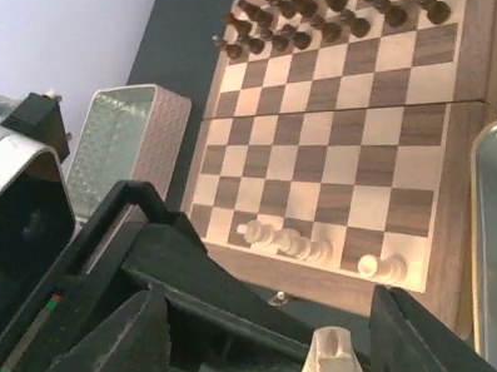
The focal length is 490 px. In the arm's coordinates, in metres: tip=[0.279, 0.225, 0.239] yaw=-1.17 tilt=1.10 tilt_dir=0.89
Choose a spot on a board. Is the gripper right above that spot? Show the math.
Board: pixel (337, 154)
Going straight down, the gripper lands at: (357, 324)
Gap right in the picture ≈ -0.124 m
Gap up in the picture ≈ 0.143 m
Picture right, in the arm's axes = (cos(yaw), sin(yaw)) = (cos(-1.17), sin(-1.17)) = (0.390, -0.921)
Picture up, in the arm's axes = (-sin(yaw), cos(yaw)) = (0.921, 0.390)
Move = gap right · picture right + gap up · picture up = -0.124 · (0.390, -0.921) + 0.143 · (0.921, 0.390) = (0.083, 0.170) m
New position = tip + move = (0.279, 0.225) + (0.083, 0.170) = (0.362, 0.395) m
Length of the move = √(0.083² + 0.170²) = 0.189 m
Lined up (within 0.02 m)? 0.189 ≥ 0.02, so no
